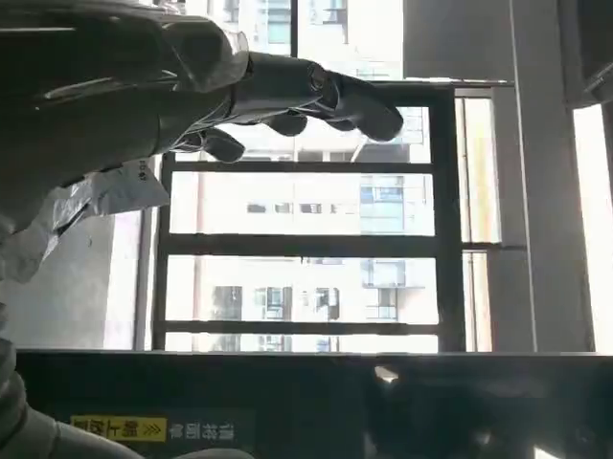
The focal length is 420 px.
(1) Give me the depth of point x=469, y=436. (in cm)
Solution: ~39.4 cm.
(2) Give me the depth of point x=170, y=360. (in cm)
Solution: ~40.4 cm.
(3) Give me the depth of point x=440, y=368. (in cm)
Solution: ~40.7 cm.
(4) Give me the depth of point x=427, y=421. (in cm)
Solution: ~39.9 cm.
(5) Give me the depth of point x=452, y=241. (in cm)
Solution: ~225.0 cm.
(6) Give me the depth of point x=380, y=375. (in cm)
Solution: ~40.7 cm.
